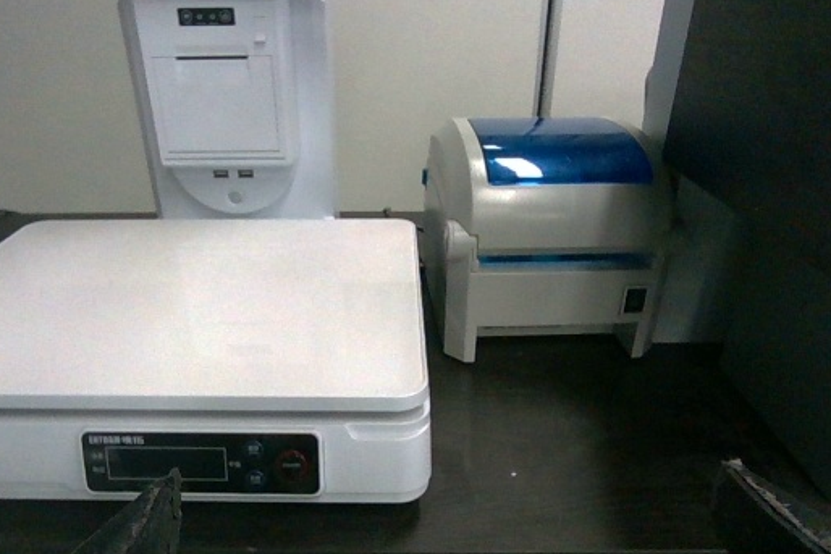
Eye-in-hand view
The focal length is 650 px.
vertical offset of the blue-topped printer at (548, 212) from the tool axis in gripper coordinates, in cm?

down by 8.3

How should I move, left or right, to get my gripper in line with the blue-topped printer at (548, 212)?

right

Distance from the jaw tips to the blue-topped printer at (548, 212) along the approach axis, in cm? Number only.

38.7

